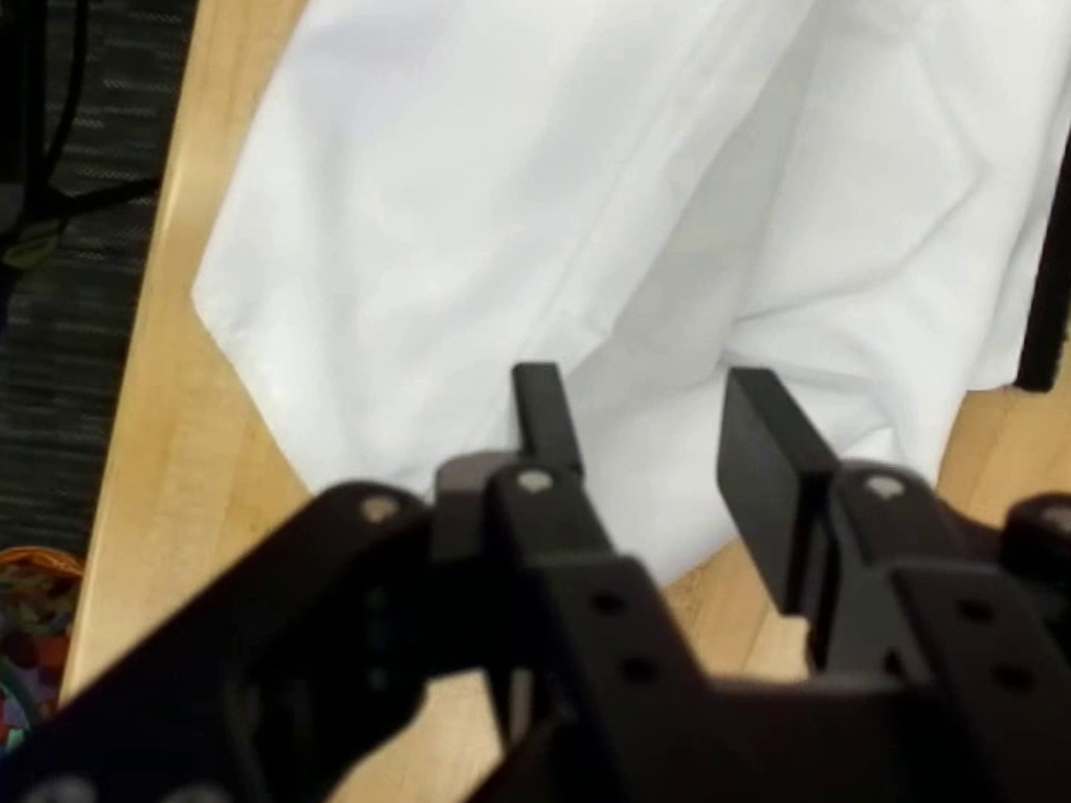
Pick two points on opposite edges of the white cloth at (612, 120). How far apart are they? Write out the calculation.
Physical size ≈ 25.8 cm
Endpoints: (294, 35), (1041, 235)
Size in pixels = √((1041 - 294)² + (235 - 35)²) = 773 px
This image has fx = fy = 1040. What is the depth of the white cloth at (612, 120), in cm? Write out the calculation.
Depth = focal length × physical size / size in pixels = 1040 × 25.8 / 773 = 34.7 cm
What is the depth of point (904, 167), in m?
0.335
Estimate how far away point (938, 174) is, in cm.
33.0
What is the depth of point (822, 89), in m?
0.344
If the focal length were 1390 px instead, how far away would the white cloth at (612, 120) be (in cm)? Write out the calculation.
Depth = focal length × physical size / size in pixels = 1390 × 25.8 / 773 = 46.4 cm
